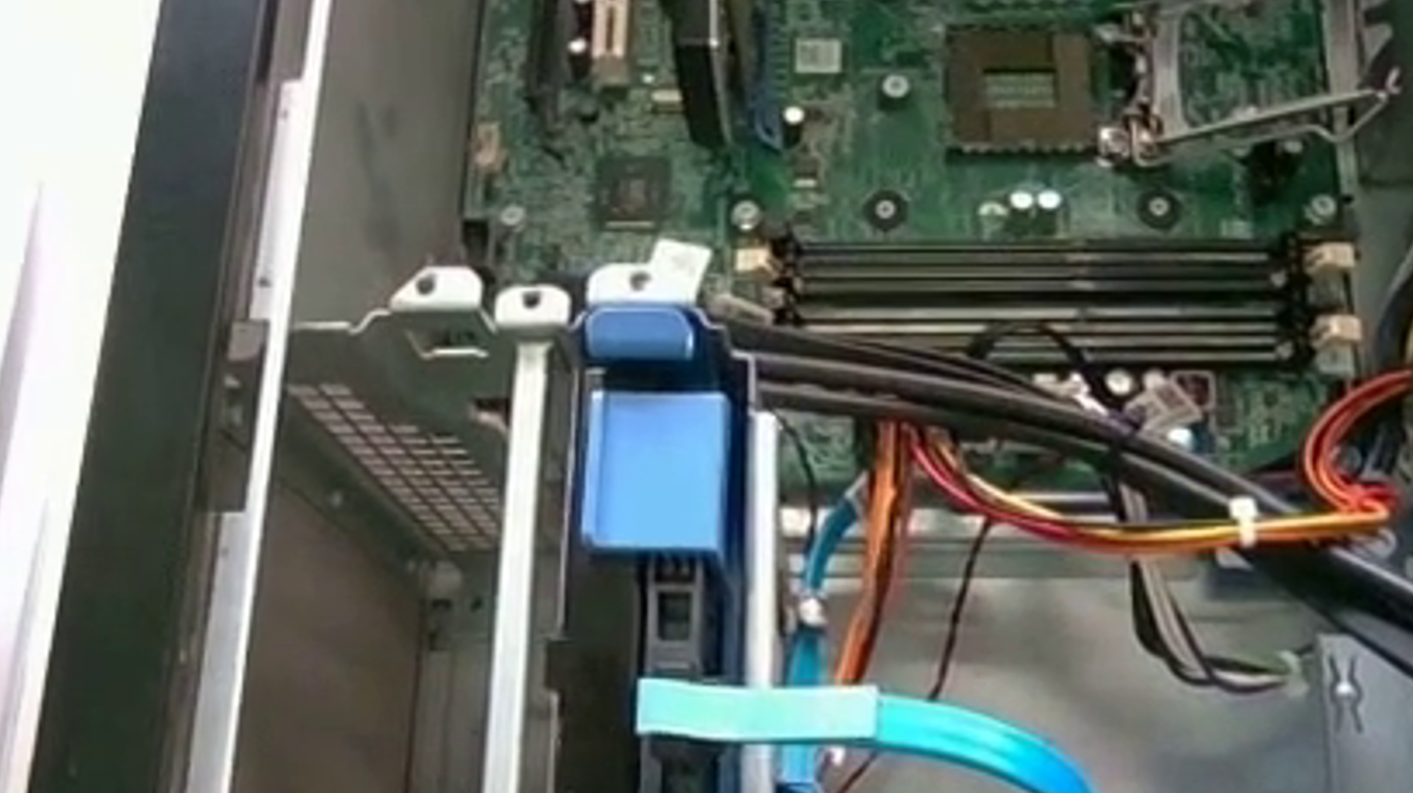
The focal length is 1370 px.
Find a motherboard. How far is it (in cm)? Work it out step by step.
Position in the image: (919, 22)
Endpoints: (487, 17), (1380, 103)
Span in pixels = √((1380 - 487)² + (103 - 17)²) = 897 px
Real span ≈ 25.3 cm
Distance = focal length · real span / span in pixels = 1370 · 25.3 / 897 = 38.6 cm
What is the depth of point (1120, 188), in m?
0.380
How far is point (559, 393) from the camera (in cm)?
23.3
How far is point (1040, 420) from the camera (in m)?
0.297
